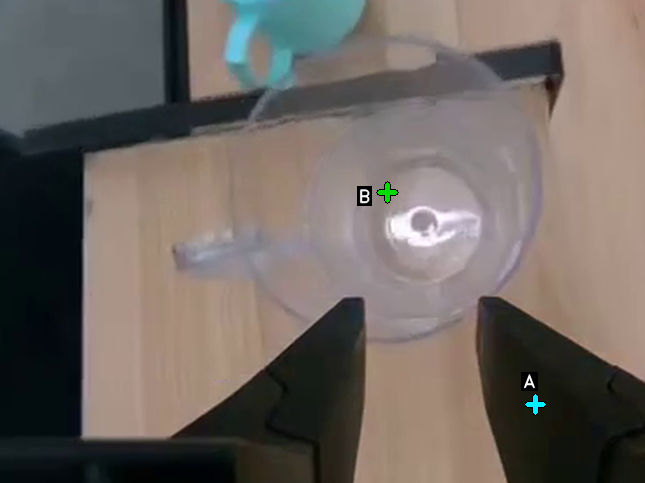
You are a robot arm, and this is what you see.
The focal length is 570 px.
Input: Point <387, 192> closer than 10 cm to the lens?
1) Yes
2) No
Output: 2
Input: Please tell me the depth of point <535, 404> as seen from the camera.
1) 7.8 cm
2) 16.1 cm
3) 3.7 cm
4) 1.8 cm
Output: 1
